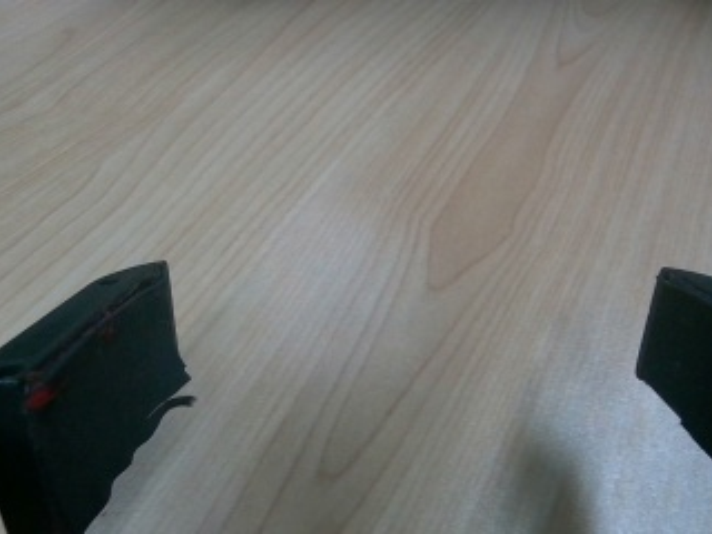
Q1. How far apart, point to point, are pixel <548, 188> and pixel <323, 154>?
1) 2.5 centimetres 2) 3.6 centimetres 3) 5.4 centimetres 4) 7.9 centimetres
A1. 4

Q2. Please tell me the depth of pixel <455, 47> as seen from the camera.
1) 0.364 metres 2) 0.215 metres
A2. 2

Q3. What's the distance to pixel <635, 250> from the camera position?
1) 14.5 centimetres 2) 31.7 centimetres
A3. 1

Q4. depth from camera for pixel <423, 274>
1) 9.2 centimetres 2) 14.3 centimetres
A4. 2

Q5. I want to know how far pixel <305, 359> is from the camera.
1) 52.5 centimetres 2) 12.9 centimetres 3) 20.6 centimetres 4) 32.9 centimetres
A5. 2

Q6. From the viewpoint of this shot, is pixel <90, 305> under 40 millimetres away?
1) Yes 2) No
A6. 2

